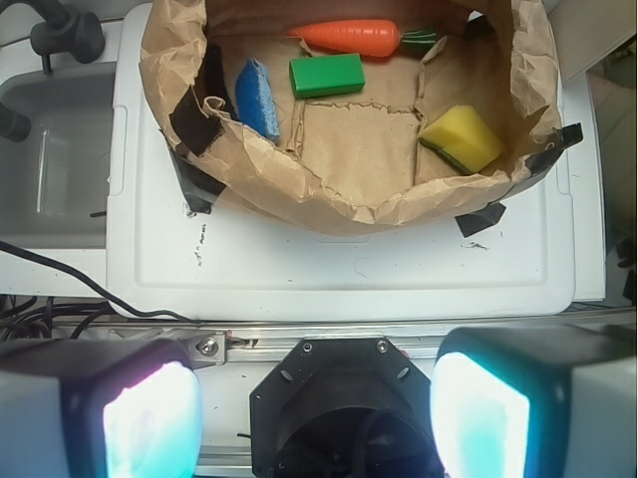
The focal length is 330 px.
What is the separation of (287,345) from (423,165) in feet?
0.617

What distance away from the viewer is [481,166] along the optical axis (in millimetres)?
257

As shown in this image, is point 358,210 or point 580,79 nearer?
point 358,210

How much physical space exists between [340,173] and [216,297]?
149 mm

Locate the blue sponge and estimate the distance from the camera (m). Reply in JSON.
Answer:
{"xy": [258, 98], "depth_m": 0.257}

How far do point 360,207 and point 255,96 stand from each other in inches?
6.24

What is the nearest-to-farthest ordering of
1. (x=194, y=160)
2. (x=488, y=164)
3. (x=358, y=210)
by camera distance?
(x=358, y=210), (x=194, y=160), (x=488, y=164)

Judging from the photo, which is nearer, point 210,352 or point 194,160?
point 194,160

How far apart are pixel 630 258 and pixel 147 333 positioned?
0.445m

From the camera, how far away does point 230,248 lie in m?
0.279

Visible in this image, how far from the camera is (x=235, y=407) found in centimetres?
27.3

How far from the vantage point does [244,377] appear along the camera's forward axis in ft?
0.901

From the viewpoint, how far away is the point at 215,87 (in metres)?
0.276

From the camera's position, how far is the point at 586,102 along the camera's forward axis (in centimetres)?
28.5

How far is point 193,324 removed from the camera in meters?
0.277

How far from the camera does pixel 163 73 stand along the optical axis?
173 millimetres

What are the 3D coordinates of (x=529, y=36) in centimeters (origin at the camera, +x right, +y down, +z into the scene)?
(13.6, -12.4, 18.0)

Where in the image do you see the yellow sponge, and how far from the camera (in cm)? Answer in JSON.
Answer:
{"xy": [461, 137], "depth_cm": 25.0}

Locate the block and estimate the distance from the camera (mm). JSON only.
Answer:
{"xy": [326, 75], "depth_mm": 272}

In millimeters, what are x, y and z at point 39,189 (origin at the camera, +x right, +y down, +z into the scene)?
(-257, -53, 302)

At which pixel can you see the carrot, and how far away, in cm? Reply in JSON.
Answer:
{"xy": [350, 37], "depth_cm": 27.0}
